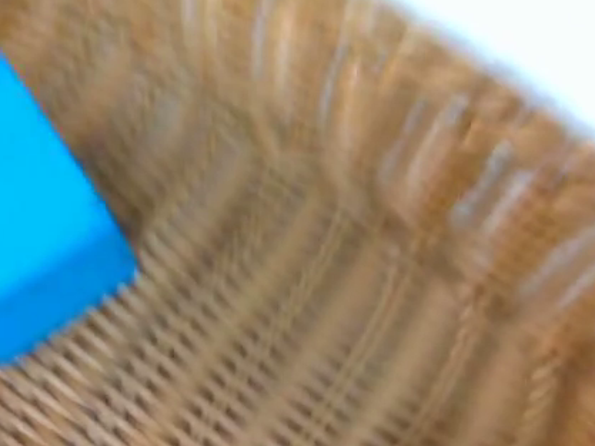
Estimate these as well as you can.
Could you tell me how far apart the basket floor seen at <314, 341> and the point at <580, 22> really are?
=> 0.14 meters
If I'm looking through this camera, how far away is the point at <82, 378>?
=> 0.26 meters
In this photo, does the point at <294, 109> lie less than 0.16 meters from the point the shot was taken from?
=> no
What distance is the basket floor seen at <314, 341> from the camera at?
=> 0.26 meters
